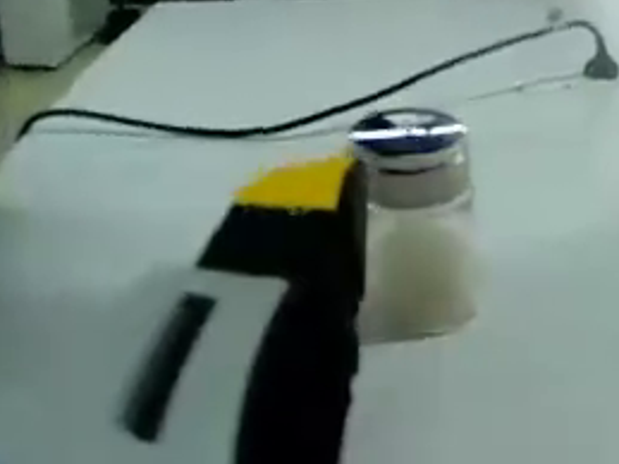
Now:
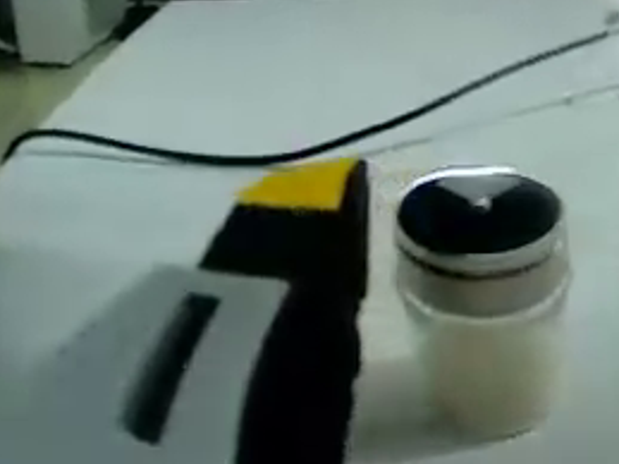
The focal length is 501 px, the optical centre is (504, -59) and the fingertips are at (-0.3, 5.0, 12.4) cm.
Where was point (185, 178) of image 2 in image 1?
[189, 147]
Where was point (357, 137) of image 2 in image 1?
[329, 114]
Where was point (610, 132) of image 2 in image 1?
[558, 118]
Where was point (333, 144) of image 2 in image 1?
[311, 119]
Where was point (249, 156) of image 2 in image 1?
[244, 128]
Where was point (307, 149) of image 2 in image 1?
[290, 122]
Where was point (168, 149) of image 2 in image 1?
[173, 124]
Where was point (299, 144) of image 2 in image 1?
[284, 118]
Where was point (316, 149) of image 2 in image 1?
[298, 122]
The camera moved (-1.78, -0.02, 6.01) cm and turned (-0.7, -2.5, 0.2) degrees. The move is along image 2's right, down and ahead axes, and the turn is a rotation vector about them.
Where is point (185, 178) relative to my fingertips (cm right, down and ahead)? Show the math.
Match in image 1: (189, 147)
Lens distortion: too large to triangulate
Depth by eye ≈ 23.8 cm
Right of the camera ≈ -19.9 cm
Down from the camera ≈ 14.7 cm
Offset = (right, down, depth) - fingertips = (-19.9, 14.7, 23.8) - (-0.3, 5.0, 12.4) = (-19.6, 9.7, 11.4) cm
Between the fingers? no
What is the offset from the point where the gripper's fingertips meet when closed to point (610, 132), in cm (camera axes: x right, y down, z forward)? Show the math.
Match in image 1: (558, 118)
Lens distortion: too large to triangulate
Depth by eye ≈ 34.0 cm
Right of the camera ≈ 7.7 cm
Down from the camera ≈ 13.9 cm
Offset = (right, down, depth) - fingertips = (7.7, 13.9, 34.0) - (-0.3, 5.0, 12.4) = (8.0, 8.9, 21.6) cm
Between the fingers? no
